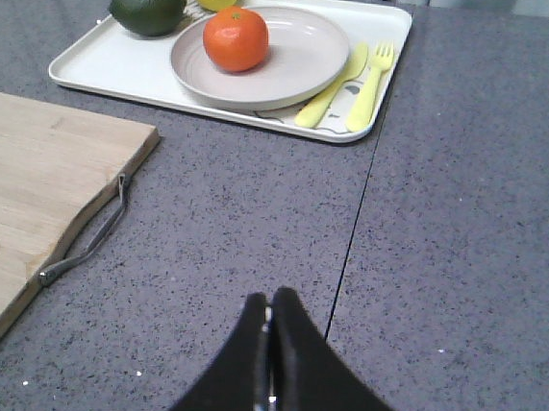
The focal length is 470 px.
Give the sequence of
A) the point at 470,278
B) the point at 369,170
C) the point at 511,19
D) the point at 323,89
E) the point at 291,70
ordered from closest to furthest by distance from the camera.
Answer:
the point at 470,278 < the point at 369,170 < the point at 323,89 < the point at 291,70 < the point at 511,19

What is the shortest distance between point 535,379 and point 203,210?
0.872 feet

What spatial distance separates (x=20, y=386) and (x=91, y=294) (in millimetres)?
73

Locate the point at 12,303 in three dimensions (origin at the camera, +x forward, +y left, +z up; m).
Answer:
(0.333, 0.183, -0.069)

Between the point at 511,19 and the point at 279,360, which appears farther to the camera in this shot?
the point at 511,19

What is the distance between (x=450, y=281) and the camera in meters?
0.348

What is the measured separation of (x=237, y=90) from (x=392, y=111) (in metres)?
0.167

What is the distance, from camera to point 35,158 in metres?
0.433

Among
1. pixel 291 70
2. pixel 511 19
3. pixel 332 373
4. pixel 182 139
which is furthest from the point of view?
pixel 511 19

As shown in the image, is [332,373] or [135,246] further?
[135,246]

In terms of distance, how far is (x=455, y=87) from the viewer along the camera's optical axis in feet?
1.661

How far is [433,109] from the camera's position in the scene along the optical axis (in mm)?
484

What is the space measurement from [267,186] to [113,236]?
0.447ft

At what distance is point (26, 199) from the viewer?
400mm

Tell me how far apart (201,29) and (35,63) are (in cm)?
20.7

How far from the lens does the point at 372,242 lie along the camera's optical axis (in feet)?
1.226

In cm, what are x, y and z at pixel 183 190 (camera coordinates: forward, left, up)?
(42.0, 8.1, 1.3)

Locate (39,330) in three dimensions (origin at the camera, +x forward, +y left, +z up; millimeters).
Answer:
(335, 165, -88)

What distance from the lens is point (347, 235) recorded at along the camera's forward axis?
1.243ft

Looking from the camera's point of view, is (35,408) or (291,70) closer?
(35,408)

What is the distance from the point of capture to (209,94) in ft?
1.569

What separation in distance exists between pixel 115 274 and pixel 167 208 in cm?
7.2

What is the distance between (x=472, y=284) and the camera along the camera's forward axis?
346 mm
